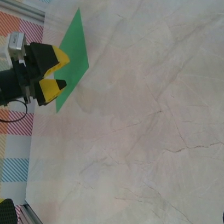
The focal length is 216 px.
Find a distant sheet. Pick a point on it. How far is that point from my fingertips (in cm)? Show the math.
Where the fingertips would meet: at (119, 208), depth ≈ 9.3 cm
Distant sheet: at (74, 47), depth ≈ 51.3 cm
Forward = object depth - fingertip depth = 51.3 - 9.3 = 42.0 cm
Right of the fingertips ≈ -10.2 cm
Down from the fingertips ≈ -22.6 cm
Distance = √(forward² + right² + down²) = √(42.0² + (-10.2)² + (-22.6)²) = 48.8 cm
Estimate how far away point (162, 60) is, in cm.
26.2
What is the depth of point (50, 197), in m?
0.544
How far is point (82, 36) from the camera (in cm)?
48.1
